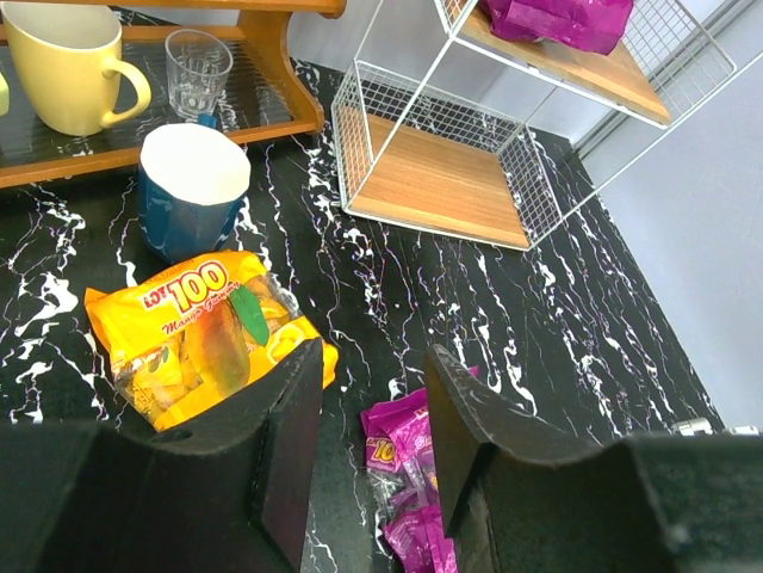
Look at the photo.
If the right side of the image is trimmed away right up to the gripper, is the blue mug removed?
no

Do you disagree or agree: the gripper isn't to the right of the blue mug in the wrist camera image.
disagree

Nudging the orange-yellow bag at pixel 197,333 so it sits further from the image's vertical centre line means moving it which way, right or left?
left

